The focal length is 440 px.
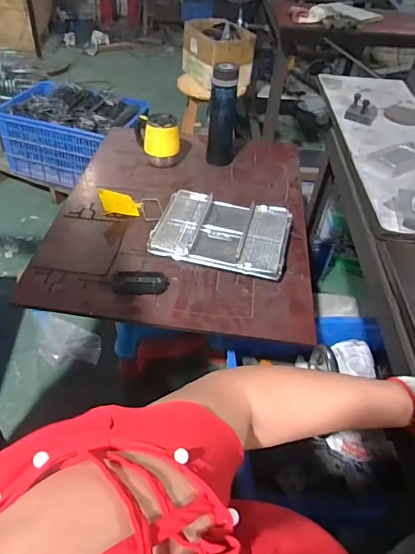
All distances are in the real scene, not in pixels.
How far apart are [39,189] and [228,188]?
1318 mm

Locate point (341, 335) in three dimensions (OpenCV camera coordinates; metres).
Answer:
(0.391, 0.171, 1.331)

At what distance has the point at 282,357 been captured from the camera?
4.417 ft

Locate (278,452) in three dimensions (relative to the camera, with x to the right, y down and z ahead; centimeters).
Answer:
(16.9, 42.0, 109.1)

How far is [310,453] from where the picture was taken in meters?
1.112

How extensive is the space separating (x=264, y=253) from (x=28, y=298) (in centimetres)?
52.7

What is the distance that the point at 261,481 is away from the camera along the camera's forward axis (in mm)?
1062

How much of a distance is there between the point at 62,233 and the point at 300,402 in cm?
82.2

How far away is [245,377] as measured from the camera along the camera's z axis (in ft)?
1.386

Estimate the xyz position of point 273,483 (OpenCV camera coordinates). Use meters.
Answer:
(0.154, 0.481, 1.063)

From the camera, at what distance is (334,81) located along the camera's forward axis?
1235 mm

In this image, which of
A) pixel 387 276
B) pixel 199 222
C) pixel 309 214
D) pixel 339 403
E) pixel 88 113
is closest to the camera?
pixel 339 403

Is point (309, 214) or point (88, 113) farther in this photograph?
point (88, 113)

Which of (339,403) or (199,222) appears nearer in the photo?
(339,403)

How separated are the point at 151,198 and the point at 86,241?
0.736 ft

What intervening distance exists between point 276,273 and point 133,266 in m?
0.328

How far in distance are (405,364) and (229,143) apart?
883 mm

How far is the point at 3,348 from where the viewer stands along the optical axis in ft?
4.941

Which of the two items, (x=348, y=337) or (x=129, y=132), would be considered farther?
(x=129, y=132)

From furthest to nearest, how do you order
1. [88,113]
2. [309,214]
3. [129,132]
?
[88,113] > [129,132] > [309,214]

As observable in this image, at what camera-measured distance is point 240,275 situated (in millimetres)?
1010

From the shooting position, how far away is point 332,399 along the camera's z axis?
0.439m

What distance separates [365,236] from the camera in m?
0.812
